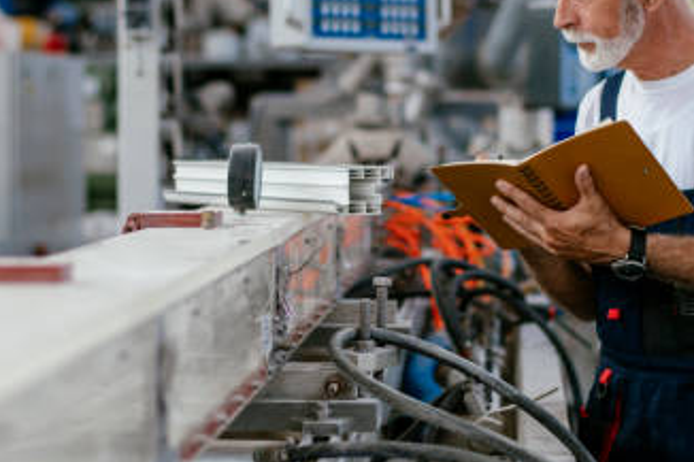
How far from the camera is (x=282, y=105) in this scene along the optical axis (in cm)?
524

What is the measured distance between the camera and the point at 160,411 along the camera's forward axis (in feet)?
3.47

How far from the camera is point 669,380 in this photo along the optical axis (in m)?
1.71

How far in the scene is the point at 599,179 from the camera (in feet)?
5.23

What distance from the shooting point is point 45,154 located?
5477 mm

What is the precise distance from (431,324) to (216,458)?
3.54 feet

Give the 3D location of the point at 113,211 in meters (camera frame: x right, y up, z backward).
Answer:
(-1.22, 0.10, -6.73)

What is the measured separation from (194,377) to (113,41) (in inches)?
237

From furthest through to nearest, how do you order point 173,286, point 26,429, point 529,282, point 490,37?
point 490,37, point 529,282, point 173,286, point 26,429

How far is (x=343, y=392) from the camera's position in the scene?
1.61 meters

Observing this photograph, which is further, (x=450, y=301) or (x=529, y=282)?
(x=529, y=282)

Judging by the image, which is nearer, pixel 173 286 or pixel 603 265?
pixel 173 286

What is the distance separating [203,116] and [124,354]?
5.78 meters

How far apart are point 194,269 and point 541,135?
2.24 meters

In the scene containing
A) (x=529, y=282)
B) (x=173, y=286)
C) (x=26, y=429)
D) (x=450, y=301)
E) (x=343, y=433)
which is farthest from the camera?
(x=529, y=282)

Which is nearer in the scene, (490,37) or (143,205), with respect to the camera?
(143,205)

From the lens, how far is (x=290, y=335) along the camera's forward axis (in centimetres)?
162

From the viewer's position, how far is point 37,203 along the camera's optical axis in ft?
17.8

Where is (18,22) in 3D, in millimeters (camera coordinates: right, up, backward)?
(-1618, 1026, -6284)

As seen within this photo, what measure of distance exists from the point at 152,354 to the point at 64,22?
6224 millimetres

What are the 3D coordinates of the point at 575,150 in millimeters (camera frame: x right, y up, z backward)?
(274, 97, -1546)

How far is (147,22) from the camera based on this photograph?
3.20m

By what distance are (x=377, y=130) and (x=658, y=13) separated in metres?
1.74
